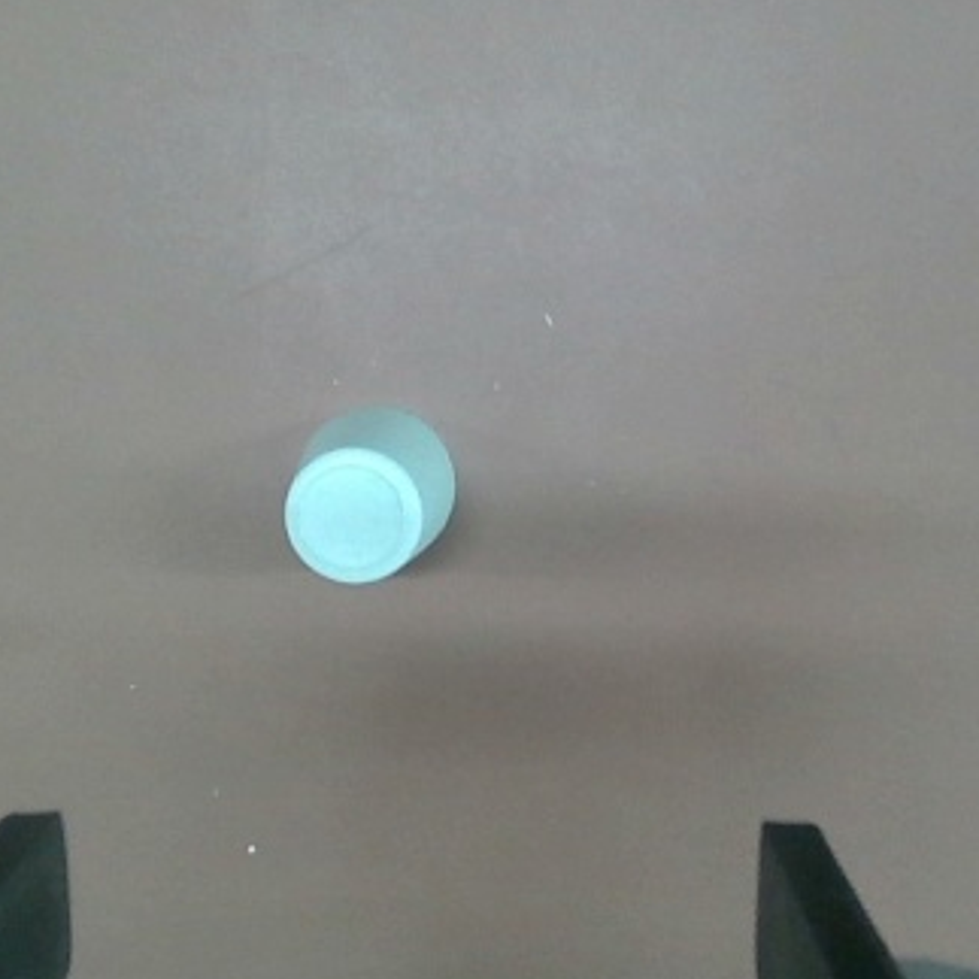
the light blue cup at (368, 501) lateral displacement from the jaws (cm; use signs: + is right) ... -4
forward gap from fingertips along the gripper's axis to the light blue cup at (368, 501) (cm) ... 31
